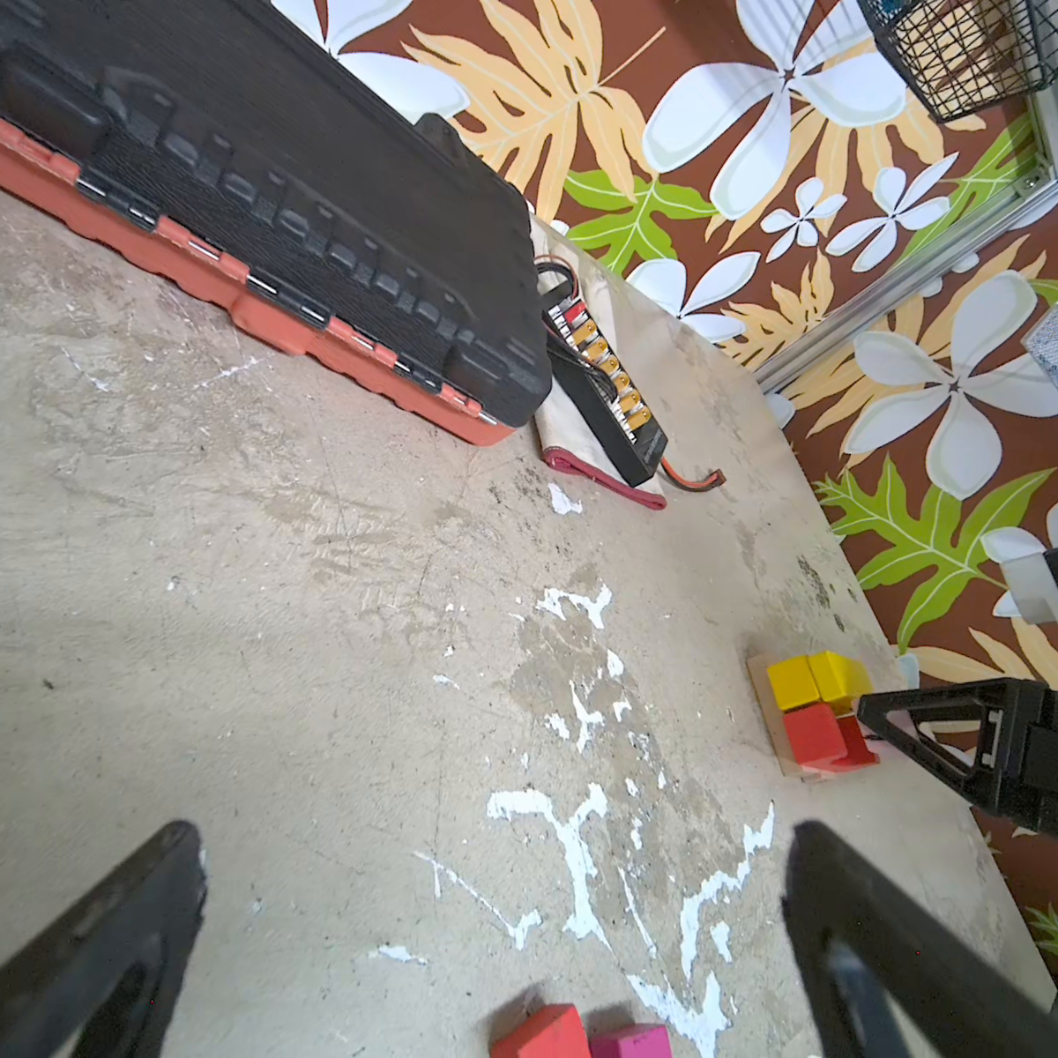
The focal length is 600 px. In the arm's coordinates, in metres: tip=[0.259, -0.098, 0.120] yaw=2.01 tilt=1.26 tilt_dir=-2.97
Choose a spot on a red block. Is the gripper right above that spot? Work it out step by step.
Red block: pixel (547, 1023)
Where the gripper would land: (226, 951)
Offset right in the image ≈ 0.105 m
Offset up in the image ≈ -0.013 m
Image right, in the arm's axes = (cos(yaw), sin(yaw)) = (cos(2.01), sin(2.01)) = (-0.425, 0.905)
Image up, in the arm's axes = (-sin(yaw), cos(yaw)) = (-0.905, -0.425)
Move = offset right · image right + offset up · image up = 0.105 · (-0.425, 0.905) + (-0.013) · (-0.905, -0.425) = (-0.033, 0.101) m
New position = tip + move = (0.259, -0.098) + (-0.033, 0.101) = (0.226, 0.003) m
Length of the move = √((-0.033)² + 0.101²) = 0.106 m
Lined up (within 0.02 m)? 0.106 ≥ 0.02, so no
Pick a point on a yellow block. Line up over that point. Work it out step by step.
Yellow block: pixel (842, 677)
Where the gripper would land: (226, 951)
Offset right in the image ≈ 0.334 m
Offset up in the image ≈ 0.153 m
Image right, in the arm's axes = (cos(yaw), sin(yaw)) = (cos(2.01), sin(2.01)) = (-0.425, 0.905)
Image up, in the arm's axes = (-sin(yaw), cos(yaw)) = (-0.905, -0.425)
Move = offset right · image right + offset up · image up = 0.334 · (-0.425, 0.905) + 0.153 · (-0.905, -0.425) = (-0.280, 0.237) m
New position = tip + move = (0.259, -0.098) + (-0.280, 0.237) = (-0.021, 0.139) m
Length of the move = √((-0.280)² + 0.237²) = 0.367 m
Already lined up (within 0.02 m)? 0.367 ≥ 0.02, so no
